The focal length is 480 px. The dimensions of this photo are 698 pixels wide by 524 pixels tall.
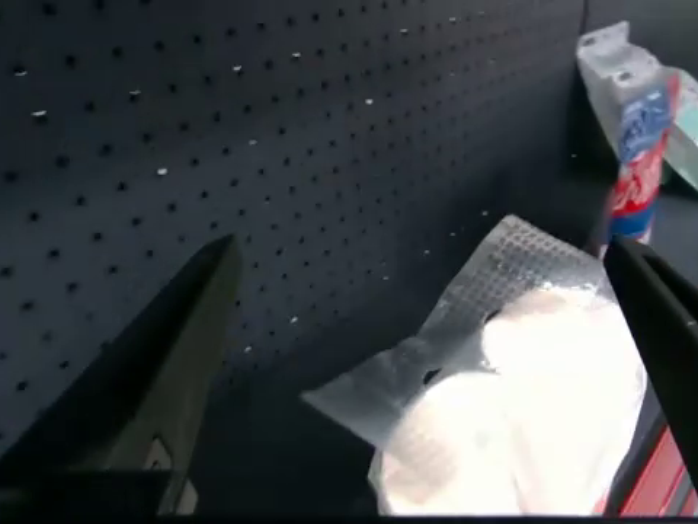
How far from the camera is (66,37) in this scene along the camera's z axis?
30.5cm

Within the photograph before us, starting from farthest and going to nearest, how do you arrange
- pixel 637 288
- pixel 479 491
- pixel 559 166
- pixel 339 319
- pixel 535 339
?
pixel 559 166 > pixel 339 319 > pixel 535 339 > pixel 479 491 > pixel 637 288

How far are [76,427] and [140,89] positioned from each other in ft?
1.058

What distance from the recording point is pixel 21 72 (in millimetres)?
298

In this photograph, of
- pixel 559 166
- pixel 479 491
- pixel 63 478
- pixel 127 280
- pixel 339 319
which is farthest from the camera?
pixel 559 166

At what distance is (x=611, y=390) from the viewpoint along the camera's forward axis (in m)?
0.192

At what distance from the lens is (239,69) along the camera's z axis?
38.5 centimetres

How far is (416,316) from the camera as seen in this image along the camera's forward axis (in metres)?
0.498

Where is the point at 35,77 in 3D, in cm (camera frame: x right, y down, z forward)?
(-18.6, -11.0, 30.1)

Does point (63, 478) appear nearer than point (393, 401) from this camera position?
Yes

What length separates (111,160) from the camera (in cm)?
34.0

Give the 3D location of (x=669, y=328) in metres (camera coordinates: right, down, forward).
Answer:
(0.062, 0.013, 0.086)

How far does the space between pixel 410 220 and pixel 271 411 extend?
0.268 m

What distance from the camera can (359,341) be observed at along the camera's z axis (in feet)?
1.583

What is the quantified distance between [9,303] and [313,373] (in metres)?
0.241

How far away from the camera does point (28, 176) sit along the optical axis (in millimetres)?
312

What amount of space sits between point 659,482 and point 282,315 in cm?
33.8

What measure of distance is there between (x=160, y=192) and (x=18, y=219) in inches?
3.48

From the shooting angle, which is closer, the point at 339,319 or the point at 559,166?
the point at 339,319

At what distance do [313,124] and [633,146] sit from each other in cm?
30.3

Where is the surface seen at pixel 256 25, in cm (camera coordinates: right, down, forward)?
(-7.2, -18.8, 38.6)

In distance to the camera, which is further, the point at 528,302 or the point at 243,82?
the point at 243,82

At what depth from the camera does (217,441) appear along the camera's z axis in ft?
1.330
